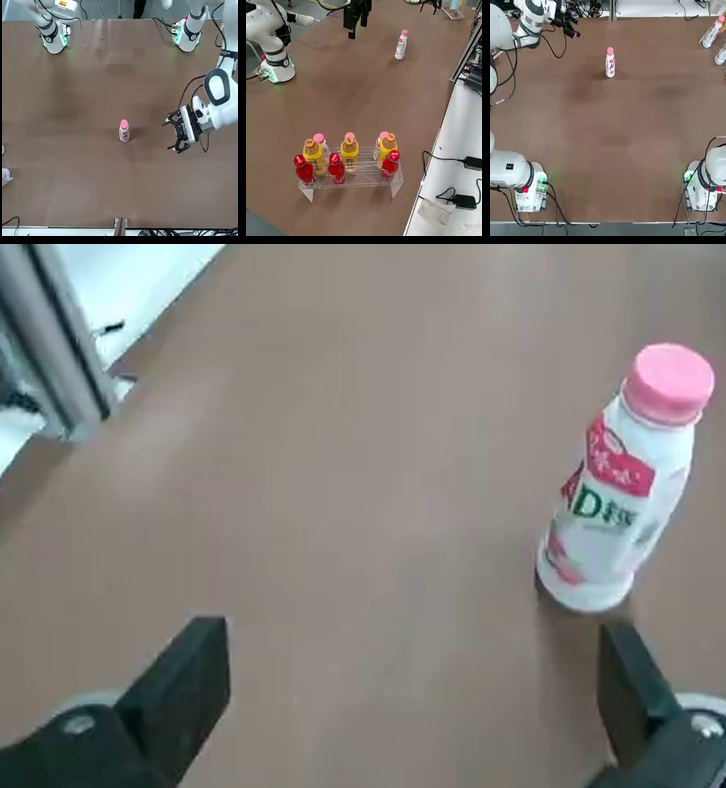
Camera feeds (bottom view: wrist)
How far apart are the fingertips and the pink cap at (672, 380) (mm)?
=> 199 millimeters.
